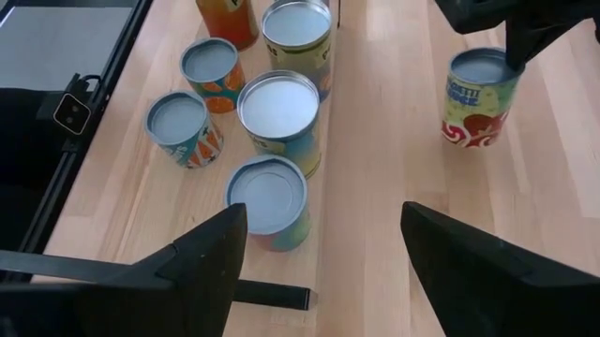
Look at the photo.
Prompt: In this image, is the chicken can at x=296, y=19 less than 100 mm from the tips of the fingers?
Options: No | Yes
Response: No

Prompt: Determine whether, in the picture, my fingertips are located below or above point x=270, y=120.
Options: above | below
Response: below

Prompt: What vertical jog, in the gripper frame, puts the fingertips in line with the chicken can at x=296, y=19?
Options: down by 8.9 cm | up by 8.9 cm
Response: up by 8.9 cm

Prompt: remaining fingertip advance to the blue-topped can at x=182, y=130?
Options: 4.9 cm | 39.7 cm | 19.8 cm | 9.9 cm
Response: 19.8 cm

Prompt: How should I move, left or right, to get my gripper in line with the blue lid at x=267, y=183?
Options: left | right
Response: left

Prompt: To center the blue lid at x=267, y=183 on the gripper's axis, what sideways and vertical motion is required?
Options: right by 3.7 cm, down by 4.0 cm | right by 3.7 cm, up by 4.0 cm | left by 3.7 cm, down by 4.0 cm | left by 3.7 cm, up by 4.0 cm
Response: left by 3.7 cm, down by 4.0 cm

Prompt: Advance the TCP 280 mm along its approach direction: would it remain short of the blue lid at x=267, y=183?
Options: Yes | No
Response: No

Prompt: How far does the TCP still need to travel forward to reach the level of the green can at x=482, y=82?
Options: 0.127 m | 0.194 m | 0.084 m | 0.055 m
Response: 0.194 m

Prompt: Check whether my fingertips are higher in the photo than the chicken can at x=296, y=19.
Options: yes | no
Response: no

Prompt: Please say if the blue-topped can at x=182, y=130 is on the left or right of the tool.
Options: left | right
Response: left

